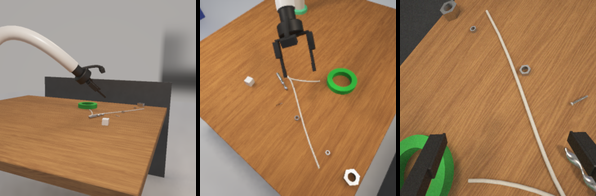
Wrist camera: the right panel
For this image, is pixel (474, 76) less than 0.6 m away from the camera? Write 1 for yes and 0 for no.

1

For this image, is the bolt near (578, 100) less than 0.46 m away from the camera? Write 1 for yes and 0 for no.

1

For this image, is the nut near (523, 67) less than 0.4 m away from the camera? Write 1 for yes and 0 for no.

1

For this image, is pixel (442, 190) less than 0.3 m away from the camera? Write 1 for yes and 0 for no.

1

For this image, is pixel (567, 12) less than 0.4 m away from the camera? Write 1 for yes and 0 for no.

1

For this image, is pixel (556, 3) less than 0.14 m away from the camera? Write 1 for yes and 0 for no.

0

